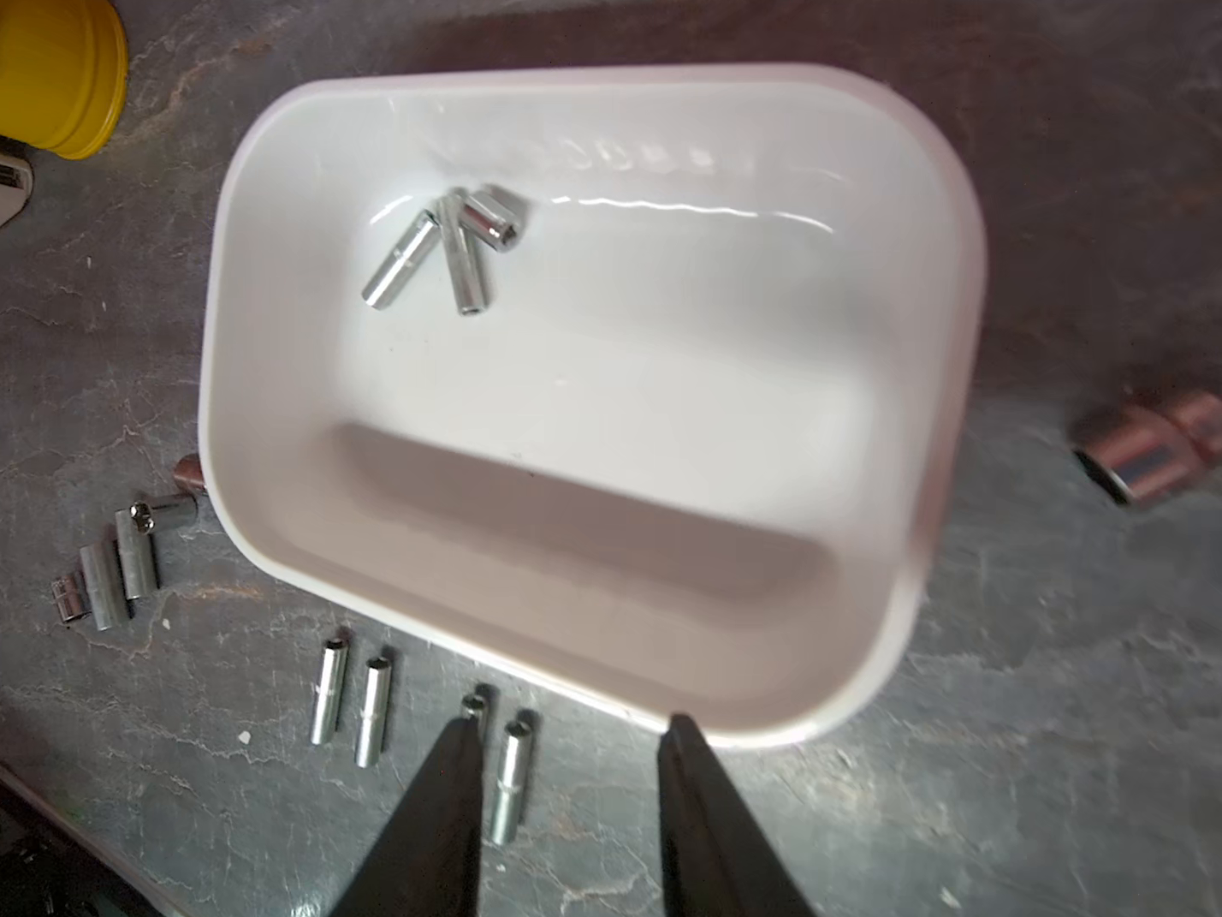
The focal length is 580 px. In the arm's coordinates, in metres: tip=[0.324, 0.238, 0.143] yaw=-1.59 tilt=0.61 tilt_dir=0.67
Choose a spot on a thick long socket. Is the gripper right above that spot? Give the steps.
Thick long socket: at (517, 732)
Spot straight below the gripper: (706, 572)
Gap right in the image ≈ -0.079 m
Gap up in the image ≈ -0.071 m
Image right, in the arm's axes = (cos(yaw), sin(yaw)) = (cos(-1.59), sin(-1.59)) = (-0.019, -1.000)
Image up, in the arm's axes = (-sin(yaw), cos(yaw)) = (1.000, -0.019)
Move = gap right * image right + gap up * image up = -0.079 * (-0.019, -1.000) + (-0.071) * (1.000, -0.019) = (-0.069, 0.080) m
Goal = tip + move = (0.324, 0.238) + (-0.069, 0.080) = (0.255, 0.318) m
Length of the move = sqrt((-0.069)^2 + 0.080^2) = 0.106 m
Lined up (within 0.02 m)? 0.106 >= 0.02, so no
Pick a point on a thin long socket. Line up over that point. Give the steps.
Thin long socket: at (335, 657)
Spot straight below the gripper: (706, 572)
Gap right in the image ≈ -0.176 m
Gap up in the image ≈ -0.054 m
Image right, in the arm's axes = (cos(yaw), sin(yaw)) = (cos(-1.59), sin(-1.59)) = (-0.019, -1.000)
Image up, in the arm's axes = (-sin(yaw), cos(yaw)) = (1.000, -0.019)
Move = gap right * image right + gap up * image up = -0.176 * (-0.019, -1.000) + (-0.054) * (1.000, -0.019) = (-0.051, 0.177) m
Goal = tip + move = (0.324, 0.238) + (-0.051, 0.177) = (0.273, 0.415) m
Length of the move = sqrt((-0.051)^2 + 0.177^2) = 0.184 m
Lined up already (within 0.02 m)? 0.184 >= 0.02, so no
